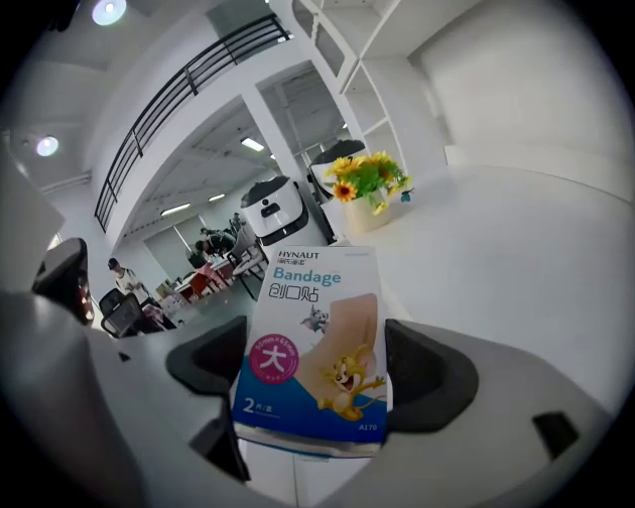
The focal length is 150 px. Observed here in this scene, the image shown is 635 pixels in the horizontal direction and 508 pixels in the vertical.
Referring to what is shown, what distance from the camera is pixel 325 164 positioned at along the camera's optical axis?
3.748ft

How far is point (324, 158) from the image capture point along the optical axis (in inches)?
44.85

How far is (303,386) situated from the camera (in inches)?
2.53

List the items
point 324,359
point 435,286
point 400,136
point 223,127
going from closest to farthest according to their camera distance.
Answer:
point 324,359 → point 435,286 → point 400,136 → point 223,127

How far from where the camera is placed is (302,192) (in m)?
1.74

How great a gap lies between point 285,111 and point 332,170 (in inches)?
133.68

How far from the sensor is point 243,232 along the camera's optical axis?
1.89m

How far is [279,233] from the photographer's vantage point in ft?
4.30

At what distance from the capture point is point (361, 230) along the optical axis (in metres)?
0.33

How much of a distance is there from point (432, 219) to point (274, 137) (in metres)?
2.01

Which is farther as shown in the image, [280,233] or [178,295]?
[178,295]

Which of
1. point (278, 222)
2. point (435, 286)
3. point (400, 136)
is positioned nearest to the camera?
point (435, 286)

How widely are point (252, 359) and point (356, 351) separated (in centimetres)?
5.8

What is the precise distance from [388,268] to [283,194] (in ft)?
3.91

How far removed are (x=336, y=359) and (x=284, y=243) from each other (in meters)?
1.31

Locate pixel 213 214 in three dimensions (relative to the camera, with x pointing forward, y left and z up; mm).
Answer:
(4970, 3922, 1474)

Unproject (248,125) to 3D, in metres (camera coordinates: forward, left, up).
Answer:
(2.322, 1.377, 2.555)

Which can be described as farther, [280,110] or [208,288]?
[208,288]

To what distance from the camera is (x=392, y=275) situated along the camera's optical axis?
0.20m

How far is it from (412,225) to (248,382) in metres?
0.33

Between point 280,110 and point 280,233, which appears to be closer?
point 280,233

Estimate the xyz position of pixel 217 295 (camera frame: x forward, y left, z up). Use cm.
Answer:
(273.0, 203.1, -86.5)

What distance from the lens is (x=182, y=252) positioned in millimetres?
4734
